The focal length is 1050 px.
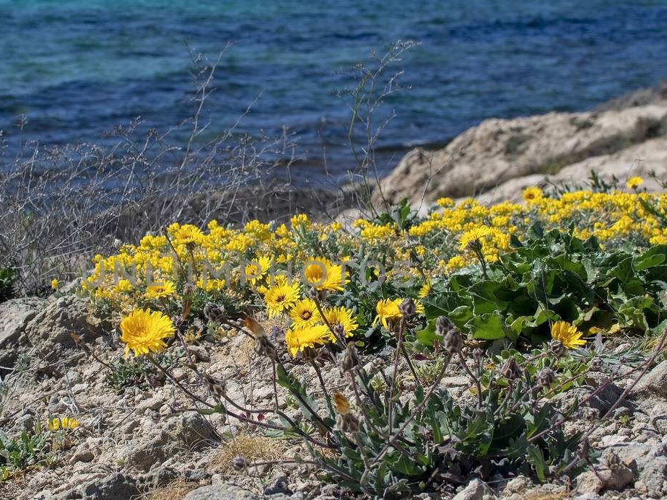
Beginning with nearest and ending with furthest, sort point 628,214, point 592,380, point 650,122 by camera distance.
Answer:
1. point 592,380
2. point 628,214
3. point 650,122

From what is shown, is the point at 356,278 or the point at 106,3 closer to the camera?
the point at 356,278

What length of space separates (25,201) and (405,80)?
1165 centimetres

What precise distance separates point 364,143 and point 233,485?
10.3m

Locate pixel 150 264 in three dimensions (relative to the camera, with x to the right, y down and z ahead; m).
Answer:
(-0.84, 0.07, 4.79)

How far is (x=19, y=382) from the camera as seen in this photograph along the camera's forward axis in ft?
14.8

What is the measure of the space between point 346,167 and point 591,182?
4.76m

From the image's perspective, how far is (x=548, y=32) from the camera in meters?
23.7

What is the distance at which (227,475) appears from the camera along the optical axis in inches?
137

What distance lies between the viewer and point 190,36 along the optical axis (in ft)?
68.0

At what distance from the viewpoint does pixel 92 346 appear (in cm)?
464

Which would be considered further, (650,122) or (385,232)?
(650,122)

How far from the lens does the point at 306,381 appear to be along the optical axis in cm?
387

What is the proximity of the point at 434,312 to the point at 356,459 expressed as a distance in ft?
3.58

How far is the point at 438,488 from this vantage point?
10.6 ft

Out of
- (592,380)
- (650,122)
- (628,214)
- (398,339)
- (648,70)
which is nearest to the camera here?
(398,339)

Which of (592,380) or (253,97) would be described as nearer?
(592,380)

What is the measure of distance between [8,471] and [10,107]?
11.5 metres

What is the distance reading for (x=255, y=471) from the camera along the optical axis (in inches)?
136

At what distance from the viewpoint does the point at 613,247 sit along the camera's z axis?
16.3 feet

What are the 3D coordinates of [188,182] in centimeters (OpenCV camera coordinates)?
(-104, -48, 743)

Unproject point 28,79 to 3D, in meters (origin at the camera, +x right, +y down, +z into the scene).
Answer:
(-4.78, -2.68, 16.18)

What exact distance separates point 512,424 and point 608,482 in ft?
1.06
